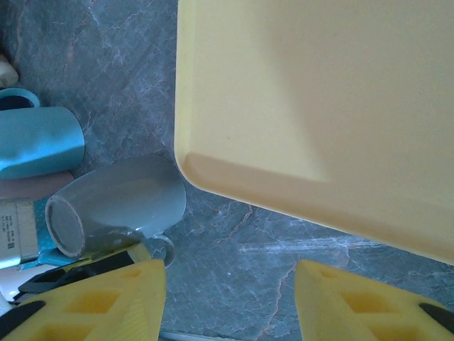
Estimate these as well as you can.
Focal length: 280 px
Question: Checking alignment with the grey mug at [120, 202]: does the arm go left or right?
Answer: Left

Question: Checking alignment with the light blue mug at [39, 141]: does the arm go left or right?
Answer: Left

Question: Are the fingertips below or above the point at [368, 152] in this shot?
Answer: Below

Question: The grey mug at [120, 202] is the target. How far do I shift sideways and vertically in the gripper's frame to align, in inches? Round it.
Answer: 4 inches left; 2 inches down

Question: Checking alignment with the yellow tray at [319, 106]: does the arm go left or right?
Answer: Right

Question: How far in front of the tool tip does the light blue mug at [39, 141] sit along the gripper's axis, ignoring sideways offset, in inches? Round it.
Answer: 9 inches

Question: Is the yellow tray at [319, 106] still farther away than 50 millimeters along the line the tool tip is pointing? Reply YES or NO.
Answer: YES

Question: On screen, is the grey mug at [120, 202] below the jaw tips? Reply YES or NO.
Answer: NO

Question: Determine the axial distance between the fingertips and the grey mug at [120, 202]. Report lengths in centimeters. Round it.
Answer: 12 centimeters

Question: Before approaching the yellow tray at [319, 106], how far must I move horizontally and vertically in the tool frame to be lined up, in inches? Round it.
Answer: 2 inches right and 1 inch up

